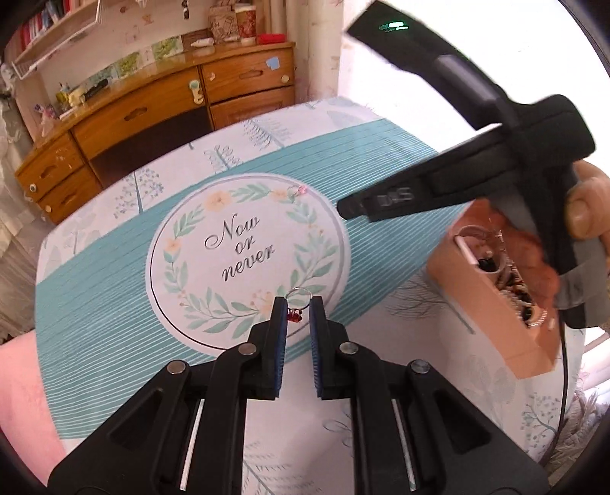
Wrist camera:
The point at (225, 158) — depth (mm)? 294 millimeters
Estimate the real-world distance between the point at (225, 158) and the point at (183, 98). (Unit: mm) 554 millimeters
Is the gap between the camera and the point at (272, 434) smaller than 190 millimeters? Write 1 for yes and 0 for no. 1
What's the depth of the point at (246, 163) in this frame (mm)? 287 millimeters
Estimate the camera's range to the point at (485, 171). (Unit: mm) 61 millimeters
